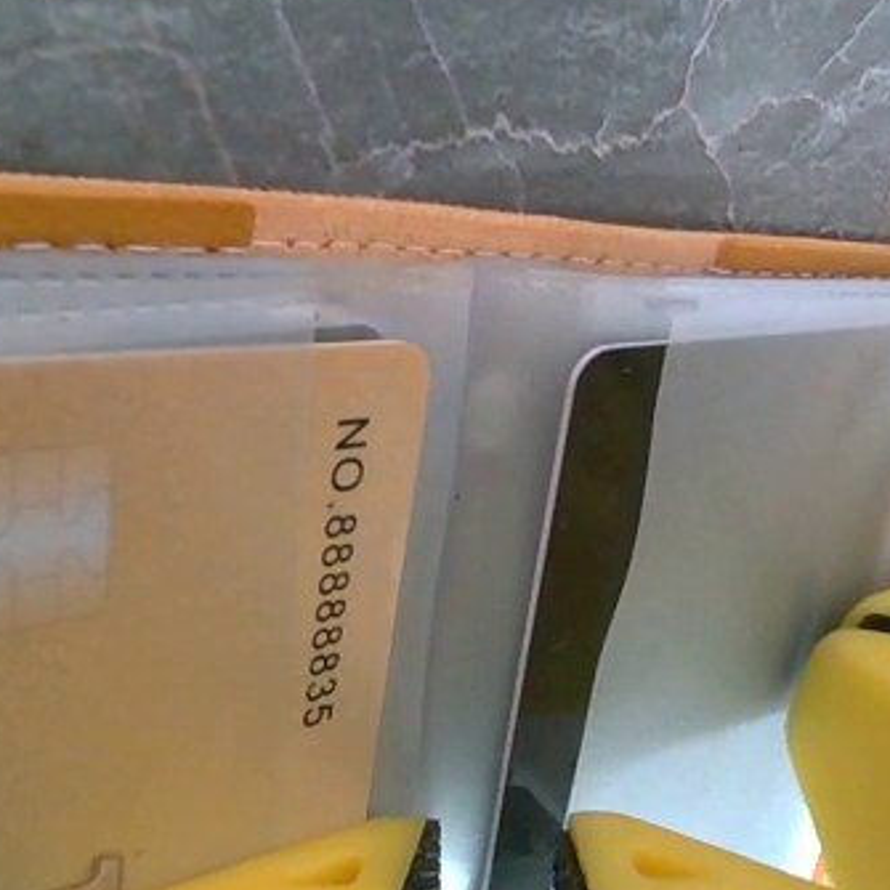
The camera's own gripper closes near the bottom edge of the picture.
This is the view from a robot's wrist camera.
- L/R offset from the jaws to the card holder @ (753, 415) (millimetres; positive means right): +25
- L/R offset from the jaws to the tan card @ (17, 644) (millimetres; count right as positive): -28
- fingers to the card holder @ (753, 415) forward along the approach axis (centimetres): 2.4
